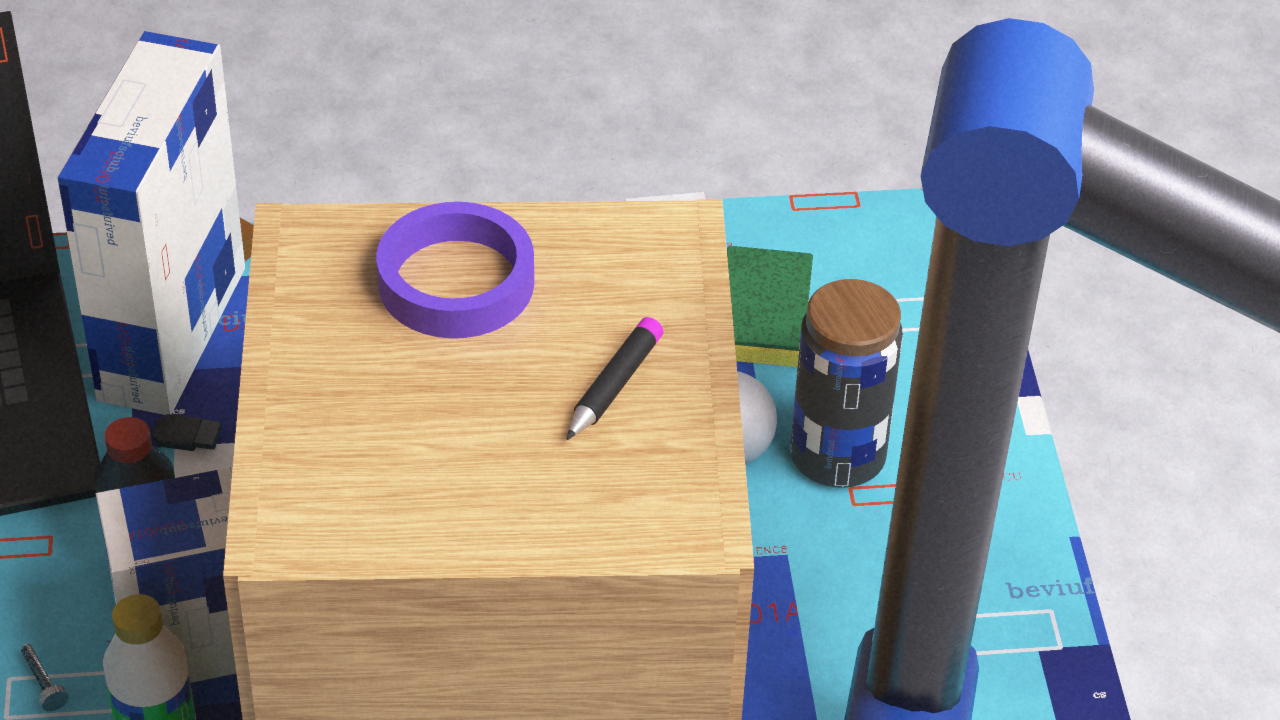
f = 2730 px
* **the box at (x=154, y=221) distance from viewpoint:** 1.92 metres.
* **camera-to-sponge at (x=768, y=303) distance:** 2.10 metres.
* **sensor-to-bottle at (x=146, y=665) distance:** 1.72 metres.
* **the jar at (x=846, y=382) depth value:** 1.92 metres.
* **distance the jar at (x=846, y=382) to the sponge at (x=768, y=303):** 0.20 metres.
